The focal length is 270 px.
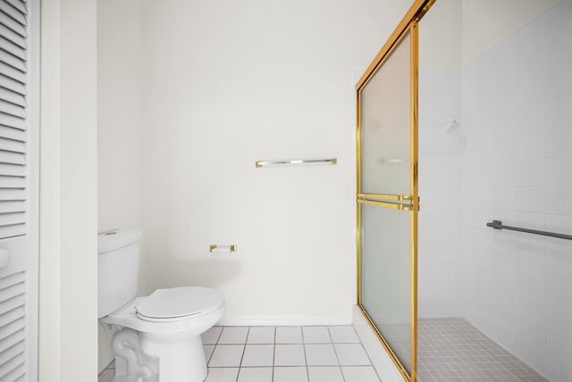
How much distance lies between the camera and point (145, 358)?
135 centimetres

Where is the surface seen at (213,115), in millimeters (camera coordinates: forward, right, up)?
(1918, -519, 538)

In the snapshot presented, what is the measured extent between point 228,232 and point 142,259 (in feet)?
2.08

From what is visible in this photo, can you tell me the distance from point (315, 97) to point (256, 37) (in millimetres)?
603

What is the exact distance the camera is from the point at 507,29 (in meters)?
1.57

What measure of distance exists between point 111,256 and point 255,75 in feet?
4.71

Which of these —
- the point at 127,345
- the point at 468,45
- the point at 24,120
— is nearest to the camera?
the point at 24,120

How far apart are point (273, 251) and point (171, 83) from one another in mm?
1406

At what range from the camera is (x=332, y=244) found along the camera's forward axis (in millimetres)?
1915

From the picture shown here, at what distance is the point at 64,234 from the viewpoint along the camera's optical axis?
2.95 feet

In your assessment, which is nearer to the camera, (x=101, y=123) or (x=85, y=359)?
(x=85, y=359)

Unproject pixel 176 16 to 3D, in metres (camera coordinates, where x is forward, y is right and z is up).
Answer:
(1.91, -0.77, 1.24)

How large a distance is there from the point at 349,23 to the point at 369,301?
1879 mm

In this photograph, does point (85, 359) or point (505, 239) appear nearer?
point (85, 359)

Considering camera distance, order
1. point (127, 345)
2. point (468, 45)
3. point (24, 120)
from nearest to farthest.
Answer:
point (24, 120)
point (127, 345)
point (468, 45)

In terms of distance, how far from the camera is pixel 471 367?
140 centimetres

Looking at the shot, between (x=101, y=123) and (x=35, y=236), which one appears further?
(x=101, y=123)

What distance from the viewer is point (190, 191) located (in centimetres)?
193

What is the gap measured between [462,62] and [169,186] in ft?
7.42

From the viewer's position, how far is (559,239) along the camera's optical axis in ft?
4.21

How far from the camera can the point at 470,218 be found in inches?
72.7

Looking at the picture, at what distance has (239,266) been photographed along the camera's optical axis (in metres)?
1.92

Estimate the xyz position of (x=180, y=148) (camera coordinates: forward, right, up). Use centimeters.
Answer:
(193, -76, 30)
